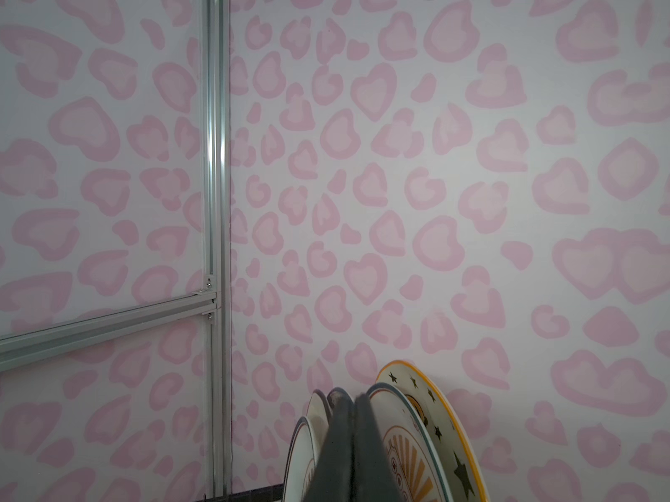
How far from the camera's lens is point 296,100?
48.5 cm

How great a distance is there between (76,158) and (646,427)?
75.1 cm

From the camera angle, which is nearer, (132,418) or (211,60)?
(132,418)

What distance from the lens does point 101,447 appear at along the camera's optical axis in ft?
1.410

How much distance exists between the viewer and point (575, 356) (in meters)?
0.318

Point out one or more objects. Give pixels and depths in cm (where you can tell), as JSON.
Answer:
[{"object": "sunburst plate", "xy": [407, 456]}, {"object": "star plate", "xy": [442, 417], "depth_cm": 20.4}]

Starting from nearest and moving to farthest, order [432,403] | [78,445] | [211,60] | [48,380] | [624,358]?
[432,403], [624,358], [48,380], [78,445], [211,60]

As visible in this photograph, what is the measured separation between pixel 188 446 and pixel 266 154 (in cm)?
53.5

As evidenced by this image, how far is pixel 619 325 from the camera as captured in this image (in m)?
0.298

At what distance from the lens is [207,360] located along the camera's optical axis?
1.858ft

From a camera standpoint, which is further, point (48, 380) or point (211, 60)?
point (211, 60)

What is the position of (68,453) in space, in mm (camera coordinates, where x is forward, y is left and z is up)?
(398, 359, -256)

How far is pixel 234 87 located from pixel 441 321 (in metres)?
0.532

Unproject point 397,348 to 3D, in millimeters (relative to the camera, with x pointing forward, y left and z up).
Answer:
(421, -96, -139)

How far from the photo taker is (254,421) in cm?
56.4

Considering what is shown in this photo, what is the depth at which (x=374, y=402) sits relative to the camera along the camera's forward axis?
0.291m

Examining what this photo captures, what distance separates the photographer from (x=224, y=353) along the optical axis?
56.9cm

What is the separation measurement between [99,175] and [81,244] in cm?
9.2
